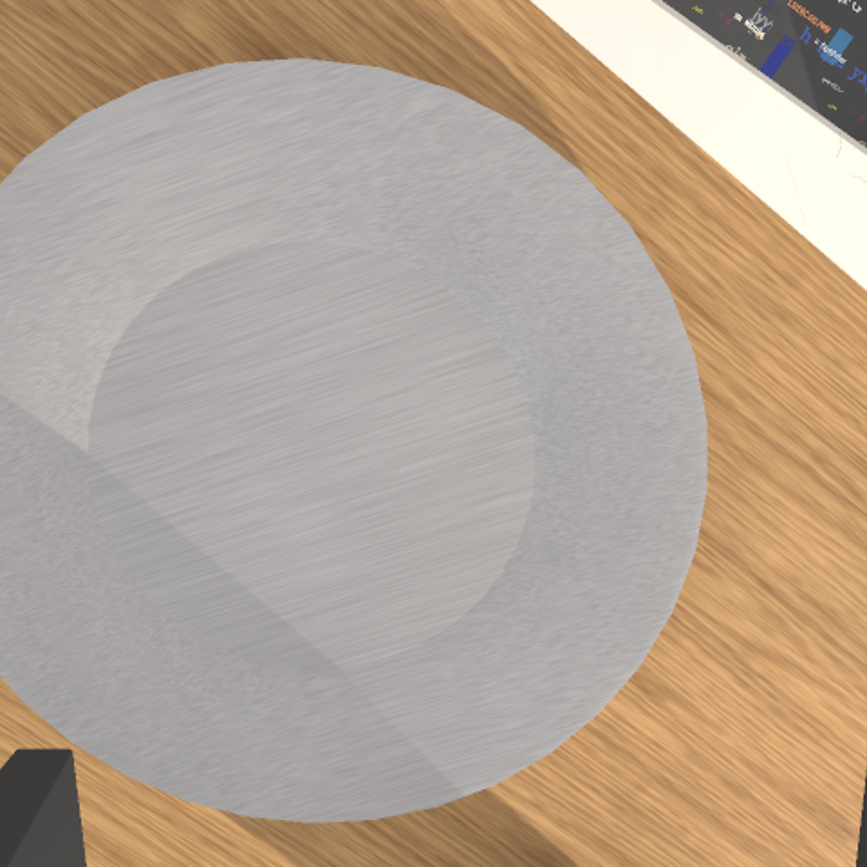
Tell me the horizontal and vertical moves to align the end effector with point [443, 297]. 0.7 cm to the left; 1.6 cm up
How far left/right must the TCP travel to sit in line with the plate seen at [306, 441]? 5.2 cm to the left
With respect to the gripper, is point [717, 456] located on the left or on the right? right
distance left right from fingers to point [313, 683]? 5.2 cm to the left
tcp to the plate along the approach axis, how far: 24.1 cm
